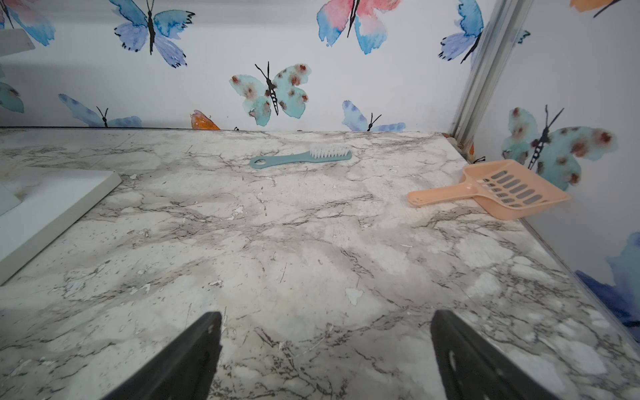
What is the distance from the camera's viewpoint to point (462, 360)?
7.2 centimetres

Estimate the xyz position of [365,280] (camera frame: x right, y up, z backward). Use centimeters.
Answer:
(4.2, -7.1, -21.1)

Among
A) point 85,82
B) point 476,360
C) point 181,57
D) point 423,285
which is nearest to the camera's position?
point 476,360

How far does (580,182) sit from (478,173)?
0.10 meters

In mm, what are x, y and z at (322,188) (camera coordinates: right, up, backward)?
(3, 14, -311)

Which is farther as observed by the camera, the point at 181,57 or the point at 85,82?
the point at 85,82

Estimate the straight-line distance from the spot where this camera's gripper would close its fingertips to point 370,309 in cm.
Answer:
11.0

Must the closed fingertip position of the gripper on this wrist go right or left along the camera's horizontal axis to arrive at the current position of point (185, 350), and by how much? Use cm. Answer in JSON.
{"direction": "left", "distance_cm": 4.6}

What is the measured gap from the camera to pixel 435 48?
0.39 metres

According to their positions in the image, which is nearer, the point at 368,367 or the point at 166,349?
the point at 166,349

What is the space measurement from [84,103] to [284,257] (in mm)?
538

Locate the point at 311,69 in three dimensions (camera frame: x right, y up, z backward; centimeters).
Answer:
(-1.7, 22.0, -40.8)

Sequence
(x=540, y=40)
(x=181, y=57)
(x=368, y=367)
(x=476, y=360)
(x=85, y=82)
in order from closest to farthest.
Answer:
(x=476, y=360), (x=368, y=367), (x=540, y=40), (x=181, y=57), (x=85, y=82)

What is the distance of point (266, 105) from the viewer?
0.44m

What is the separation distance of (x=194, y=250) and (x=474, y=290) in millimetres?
274

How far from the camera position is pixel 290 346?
169mm

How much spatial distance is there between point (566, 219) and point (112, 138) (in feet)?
2.33

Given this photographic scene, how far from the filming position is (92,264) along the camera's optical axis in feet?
0.71

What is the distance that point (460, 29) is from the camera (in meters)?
0.38

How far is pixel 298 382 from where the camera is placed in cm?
15.4

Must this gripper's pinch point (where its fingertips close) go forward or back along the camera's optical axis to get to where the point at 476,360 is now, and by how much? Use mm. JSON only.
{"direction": "back", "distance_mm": 30}

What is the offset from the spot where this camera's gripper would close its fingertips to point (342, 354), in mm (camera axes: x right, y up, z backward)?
(11, -57, -72)

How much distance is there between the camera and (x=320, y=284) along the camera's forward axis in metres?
0.21

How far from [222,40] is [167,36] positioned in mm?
92

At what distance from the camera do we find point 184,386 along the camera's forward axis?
0.220 ft

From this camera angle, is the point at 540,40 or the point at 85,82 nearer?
the point at 540,40

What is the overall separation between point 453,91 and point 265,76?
359mm
